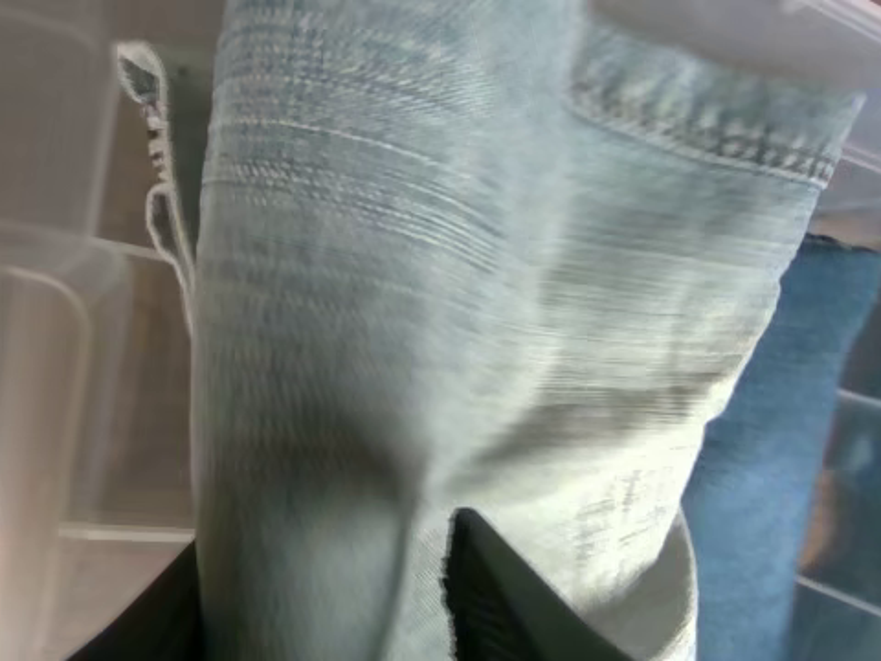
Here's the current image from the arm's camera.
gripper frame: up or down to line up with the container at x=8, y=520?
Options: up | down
down
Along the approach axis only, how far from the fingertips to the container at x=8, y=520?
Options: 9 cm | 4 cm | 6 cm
9 cm
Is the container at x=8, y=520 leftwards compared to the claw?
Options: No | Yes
Yes
